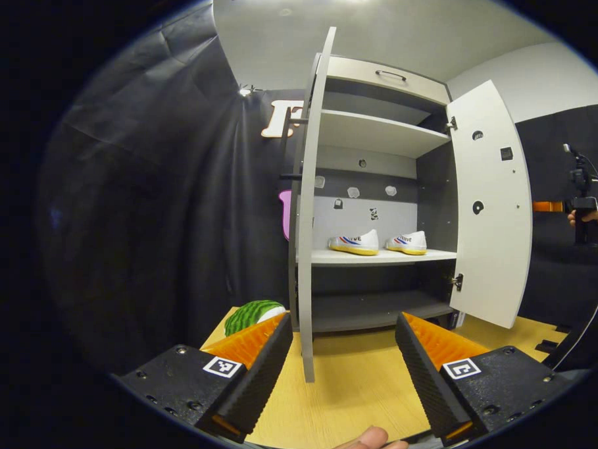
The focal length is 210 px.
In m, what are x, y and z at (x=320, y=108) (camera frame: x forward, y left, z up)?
(0.235, -0.019, 0.172)

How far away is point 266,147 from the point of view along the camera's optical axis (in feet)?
3.332

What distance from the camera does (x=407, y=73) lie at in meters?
0.484

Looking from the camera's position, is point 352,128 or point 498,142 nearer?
point 498,142

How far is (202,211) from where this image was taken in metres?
0.845

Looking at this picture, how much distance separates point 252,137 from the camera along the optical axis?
3.377 feet

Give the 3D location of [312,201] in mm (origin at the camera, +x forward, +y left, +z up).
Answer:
(233, -14, 29)

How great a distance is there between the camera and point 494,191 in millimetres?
343

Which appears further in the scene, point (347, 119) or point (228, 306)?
point (228, 306)

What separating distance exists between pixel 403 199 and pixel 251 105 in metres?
1.044

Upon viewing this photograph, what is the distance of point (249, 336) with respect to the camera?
112mm

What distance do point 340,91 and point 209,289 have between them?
1.010 m

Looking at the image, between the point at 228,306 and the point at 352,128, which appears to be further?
the point at 228,306

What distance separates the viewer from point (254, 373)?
0.239ft

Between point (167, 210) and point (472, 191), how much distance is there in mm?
935

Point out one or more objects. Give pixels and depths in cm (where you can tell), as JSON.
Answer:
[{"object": "black cloth", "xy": [141, 234]}, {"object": "shoe cabinet", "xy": [379, 201], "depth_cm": 75.3}]

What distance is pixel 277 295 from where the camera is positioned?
102.0 cm

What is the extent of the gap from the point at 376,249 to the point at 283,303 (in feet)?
2.307
